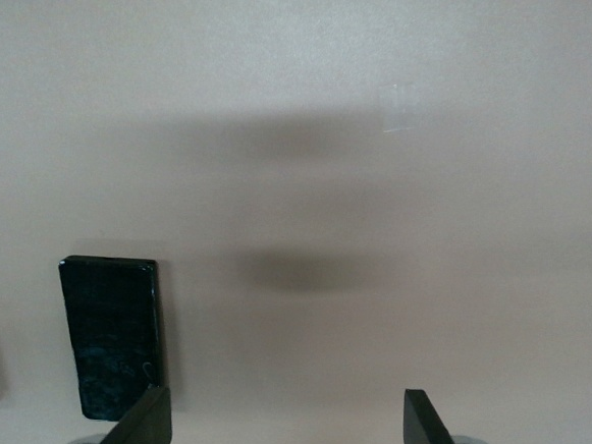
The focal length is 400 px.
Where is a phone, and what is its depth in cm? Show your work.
Position in the image: (109, 292)
Edges: (70, 340), (160, 332)
Size in pixels = sqrt((160 - 70)^2 + (340 - 332)^2) = 90 px
Real size ≈ 7.5 cm
Depth = focal length * real size / size in pixels = 400 * 7.5 / 90 = 33.3 cm
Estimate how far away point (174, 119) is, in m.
0.269
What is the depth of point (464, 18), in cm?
24.9
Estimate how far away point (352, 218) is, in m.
0.299
